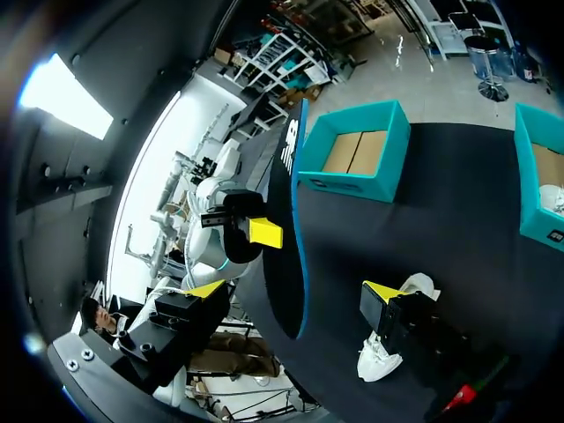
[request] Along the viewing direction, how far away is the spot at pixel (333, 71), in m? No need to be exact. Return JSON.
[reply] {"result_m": 2.4}
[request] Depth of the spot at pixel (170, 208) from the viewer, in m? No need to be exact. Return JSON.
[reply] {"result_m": 3.5}
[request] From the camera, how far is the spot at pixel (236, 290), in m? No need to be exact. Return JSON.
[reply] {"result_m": 0.9}
